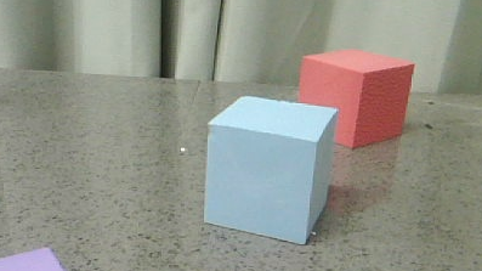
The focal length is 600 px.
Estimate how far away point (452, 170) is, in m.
0.426
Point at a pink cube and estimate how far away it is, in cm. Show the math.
Pixel: (364, 84)
Endpoints: (299, 87), (405, 109)
Size in pixels = sqrt((405 - 299)**2 + (109 - 87)**2) = 108 px
Physical size ~ 8.4 cm
Distance = focal length * physical size / size in pixels = 600 * 8.4 / 108 = 46.7 cm
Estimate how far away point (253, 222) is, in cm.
33.3
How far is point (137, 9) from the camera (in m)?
0.613
